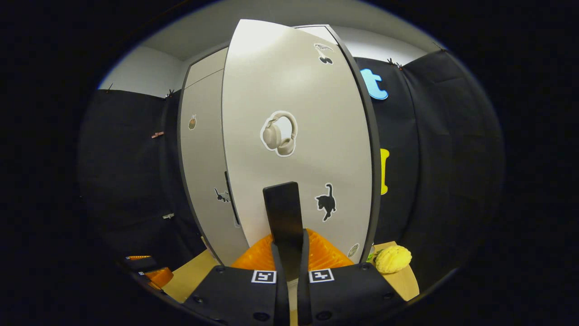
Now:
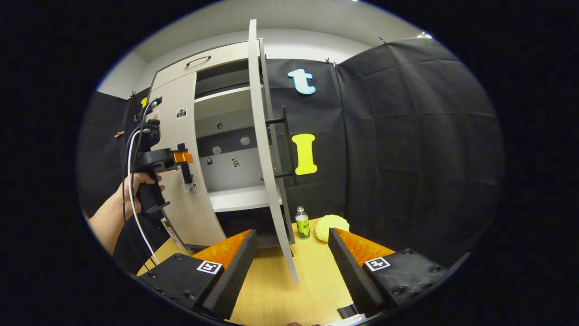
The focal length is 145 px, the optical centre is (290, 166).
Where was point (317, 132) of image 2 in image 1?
[391, 148]
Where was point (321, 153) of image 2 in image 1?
[393, 173]
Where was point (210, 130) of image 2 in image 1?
hidden
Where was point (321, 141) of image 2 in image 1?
[395, 158]
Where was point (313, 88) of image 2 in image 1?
[385, 93]
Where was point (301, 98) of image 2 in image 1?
[373, 104]
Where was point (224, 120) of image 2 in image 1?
hidden
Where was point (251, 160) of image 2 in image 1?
hidden
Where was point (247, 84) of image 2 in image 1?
hidden
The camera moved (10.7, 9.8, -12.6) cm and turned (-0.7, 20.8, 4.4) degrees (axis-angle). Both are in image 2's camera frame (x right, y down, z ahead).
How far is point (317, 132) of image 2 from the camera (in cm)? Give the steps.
Match in image 1: (391, 148)
Lens distortion: too large to triangulate
Depth ≈ 94.9 cm
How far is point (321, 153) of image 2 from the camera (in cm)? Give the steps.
Match in image 1: (393, 173)
Lens distortion: too large to triangulate
Depth ≈ 97.0 cm
